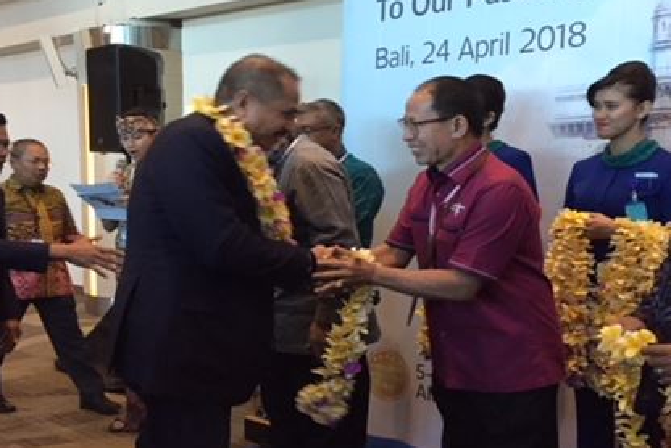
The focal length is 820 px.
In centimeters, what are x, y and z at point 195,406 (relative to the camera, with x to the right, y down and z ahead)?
(-36, 48, 213)

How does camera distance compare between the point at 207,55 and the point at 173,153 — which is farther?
the point at 207,55

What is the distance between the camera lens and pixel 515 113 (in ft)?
11.1

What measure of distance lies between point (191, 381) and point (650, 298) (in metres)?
1.13

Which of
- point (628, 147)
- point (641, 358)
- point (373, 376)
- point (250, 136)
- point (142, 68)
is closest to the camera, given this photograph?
point (641, 358)

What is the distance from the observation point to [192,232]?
1.98 m

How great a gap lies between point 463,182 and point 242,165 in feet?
2.06

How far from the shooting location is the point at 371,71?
382cm

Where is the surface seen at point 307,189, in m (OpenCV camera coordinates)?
(-0.10, -0.12, 2.77)

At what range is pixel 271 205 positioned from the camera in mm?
2190

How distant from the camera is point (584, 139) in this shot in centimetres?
320

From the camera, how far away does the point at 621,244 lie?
2.60 metres

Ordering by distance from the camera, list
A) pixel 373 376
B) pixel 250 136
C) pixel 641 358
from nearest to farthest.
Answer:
pixel 641 358 < pixel 250 136 < pixel 373 376

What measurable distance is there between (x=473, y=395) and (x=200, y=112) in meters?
1.11

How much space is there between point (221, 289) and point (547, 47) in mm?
1844

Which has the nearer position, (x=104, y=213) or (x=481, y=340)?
(x=481, y=340)

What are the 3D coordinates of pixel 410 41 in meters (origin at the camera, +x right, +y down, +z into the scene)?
(0.34, -0.82, 3.67)

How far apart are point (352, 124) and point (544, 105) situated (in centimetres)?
98

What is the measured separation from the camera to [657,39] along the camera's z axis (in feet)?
9.77

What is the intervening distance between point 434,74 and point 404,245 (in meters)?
1.21

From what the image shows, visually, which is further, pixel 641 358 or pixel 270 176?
pixel 270 176

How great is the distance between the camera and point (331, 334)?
2.54 metres

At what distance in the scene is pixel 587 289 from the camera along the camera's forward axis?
9.18 feet
